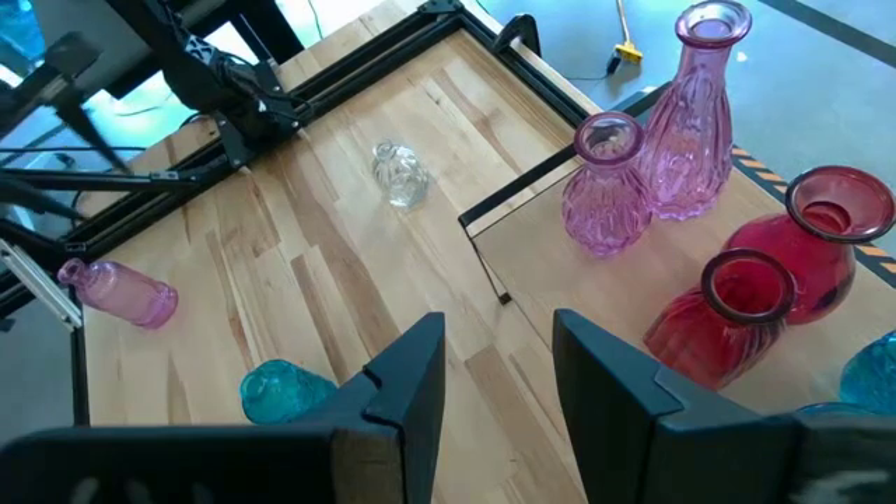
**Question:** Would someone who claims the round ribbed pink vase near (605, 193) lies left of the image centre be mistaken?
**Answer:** yes

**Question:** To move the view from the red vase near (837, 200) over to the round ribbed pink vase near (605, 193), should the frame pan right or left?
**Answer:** left

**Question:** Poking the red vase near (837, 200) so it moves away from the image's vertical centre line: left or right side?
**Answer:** left

